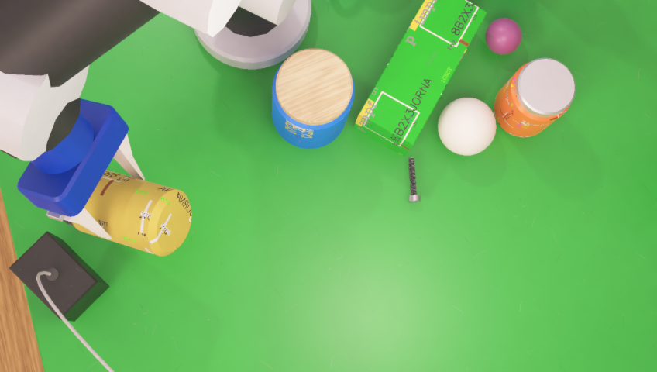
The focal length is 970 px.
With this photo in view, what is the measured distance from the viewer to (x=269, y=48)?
1112mm

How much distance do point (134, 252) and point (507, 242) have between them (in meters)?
0.431

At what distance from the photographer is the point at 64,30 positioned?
704 mm

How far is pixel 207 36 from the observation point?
1.109 m

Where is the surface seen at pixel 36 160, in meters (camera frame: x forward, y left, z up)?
(0.850, 0.258, 0.023)

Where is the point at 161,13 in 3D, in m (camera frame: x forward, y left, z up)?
(1.146, 0.198, 0.205)

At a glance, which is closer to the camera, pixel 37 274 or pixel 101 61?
pixel 37 274

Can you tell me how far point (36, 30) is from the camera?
71.0 cm

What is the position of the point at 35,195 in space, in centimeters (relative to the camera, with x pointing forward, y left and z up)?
(86.9, 26.4, -0.9)

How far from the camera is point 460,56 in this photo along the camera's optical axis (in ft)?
3.569

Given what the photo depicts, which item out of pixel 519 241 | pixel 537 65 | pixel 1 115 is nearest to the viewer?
pixel 1 115

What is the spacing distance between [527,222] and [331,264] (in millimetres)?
236

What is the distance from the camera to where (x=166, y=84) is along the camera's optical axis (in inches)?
44.58

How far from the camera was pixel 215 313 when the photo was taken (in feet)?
3.582

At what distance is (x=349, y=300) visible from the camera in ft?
3.623

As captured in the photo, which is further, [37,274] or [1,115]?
[37,274]

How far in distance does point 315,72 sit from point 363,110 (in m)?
0.083

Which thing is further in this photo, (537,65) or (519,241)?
(519,241)

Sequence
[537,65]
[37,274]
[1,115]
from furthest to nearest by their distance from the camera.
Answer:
[537,65] → [37,274] → [1,115]

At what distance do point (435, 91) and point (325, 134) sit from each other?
0.439 feet

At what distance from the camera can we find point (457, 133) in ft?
3.559

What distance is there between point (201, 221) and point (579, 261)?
1.455ft

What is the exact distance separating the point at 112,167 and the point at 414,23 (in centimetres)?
38.2
